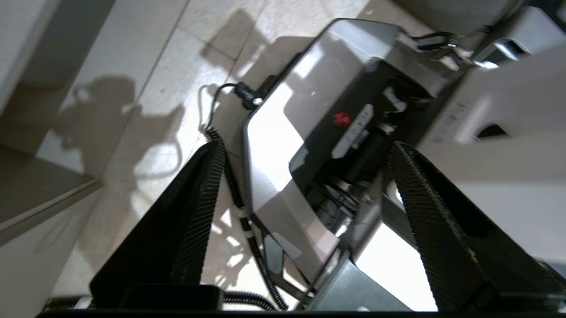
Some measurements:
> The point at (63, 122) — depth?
Looks like 54.2 cm.
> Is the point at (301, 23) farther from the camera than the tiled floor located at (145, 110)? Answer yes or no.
Yes
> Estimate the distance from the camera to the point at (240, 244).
Maybe 72.9 cm.
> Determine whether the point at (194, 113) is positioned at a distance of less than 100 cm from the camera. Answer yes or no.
Yes
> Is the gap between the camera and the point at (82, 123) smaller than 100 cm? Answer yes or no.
Yes
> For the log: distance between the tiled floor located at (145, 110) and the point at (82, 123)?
Around 12.0 cm, point to point.
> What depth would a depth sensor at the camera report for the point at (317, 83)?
46.6 cm.
